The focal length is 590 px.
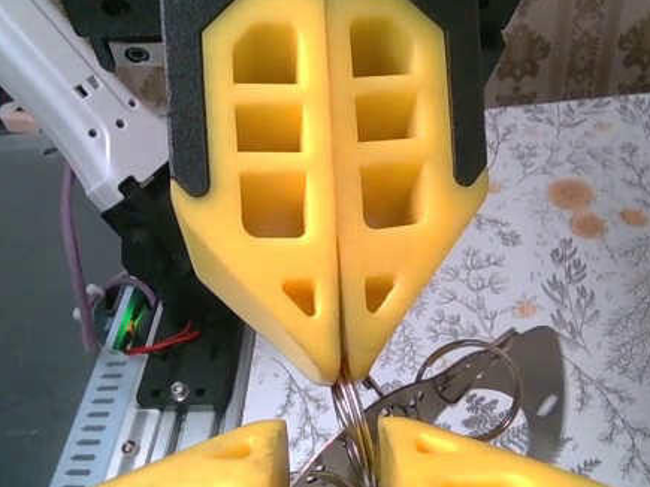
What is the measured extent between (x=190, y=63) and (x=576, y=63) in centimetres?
67.4

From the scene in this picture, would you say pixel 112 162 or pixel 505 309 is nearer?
pixel 112 162

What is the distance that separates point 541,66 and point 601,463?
465 mm

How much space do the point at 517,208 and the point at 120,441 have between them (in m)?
0.375

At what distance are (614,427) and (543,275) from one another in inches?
5.11

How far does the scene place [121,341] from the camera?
48.2 cm

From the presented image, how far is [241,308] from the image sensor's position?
100 millimetres

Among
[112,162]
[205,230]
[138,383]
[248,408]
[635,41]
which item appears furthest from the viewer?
[635,41]

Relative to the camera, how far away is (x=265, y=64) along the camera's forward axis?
9.7 cm

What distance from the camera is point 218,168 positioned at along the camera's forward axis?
3.49 inches

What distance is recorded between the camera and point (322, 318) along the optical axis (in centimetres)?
9.0

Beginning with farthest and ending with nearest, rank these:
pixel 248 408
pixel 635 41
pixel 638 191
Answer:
pixel 635 41, pixel 638 191, pixel 248 408

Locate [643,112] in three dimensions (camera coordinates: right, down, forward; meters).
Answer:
(0.321, -0.132, 0.580)

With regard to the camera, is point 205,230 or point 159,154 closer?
point 205,230

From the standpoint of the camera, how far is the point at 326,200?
0.295 ft

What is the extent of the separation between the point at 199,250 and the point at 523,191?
0.483m

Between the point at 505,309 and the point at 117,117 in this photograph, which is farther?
the point at 505,309

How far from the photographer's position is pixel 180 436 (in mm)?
419

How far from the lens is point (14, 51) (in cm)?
34.5

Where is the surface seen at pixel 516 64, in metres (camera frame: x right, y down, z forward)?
(0.221, -0.207, 0.666)

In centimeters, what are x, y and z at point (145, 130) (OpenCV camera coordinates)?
(-11.8, -7.5, 38.2)

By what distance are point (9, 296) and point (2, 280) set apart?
0.029 m

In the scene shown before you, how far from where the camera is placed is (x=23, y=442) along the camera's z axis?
1.432ft
